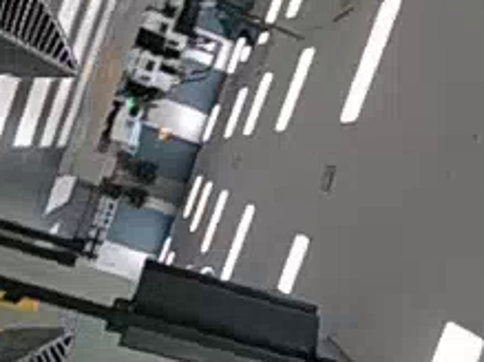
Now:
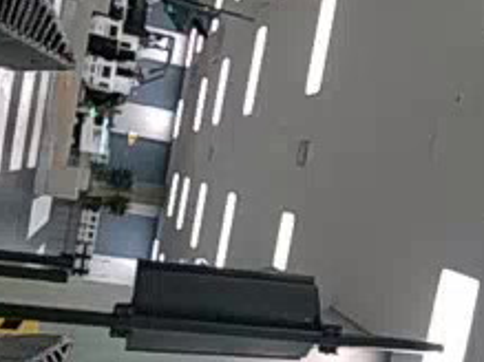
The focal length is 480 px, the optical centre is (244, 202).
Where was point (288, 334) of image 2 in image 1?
[280, 359]
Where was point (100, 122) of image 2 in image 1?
[135, 113]
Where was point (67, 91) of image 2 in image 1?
[107, 79]
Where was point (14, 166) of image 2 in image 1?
[44, 143]
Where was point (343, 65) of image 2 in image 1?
[383, 99]
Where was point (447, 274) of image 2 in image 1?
[451, 328]
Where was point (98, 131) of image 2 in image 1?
[131, 122]
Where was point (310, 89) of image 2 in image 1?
[346, 117]
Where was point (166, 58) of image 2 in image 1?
[211, 62]
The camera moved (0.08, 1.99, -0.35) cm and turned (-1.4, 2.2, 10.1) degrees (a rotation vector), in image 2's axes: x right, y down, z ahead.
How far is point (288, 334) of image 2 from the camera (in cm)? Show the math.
Match in image 1: (280, 359)
Lens distortion: small
With the camera's turn undone = (280, 359) rotated by (1.4, -2.2, -10.1) degrees = (287, 339)
Parallax in y = 339 − 334 = 5 px, too small to triangulate
Estimated depth ≈ 172.7 cm
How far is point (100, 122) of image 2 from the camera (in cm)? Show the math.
Match in image 1: (135, 113)
Lens distortion: small
With the camera's turn undone = (135, 113) rotated by (1.4, -2.2, -10.1) degrees = (100, 122)
Parallax in x = 100 − 100 = 0 px, too small to triangulate
Estimated depth ≈ 933.1 cm
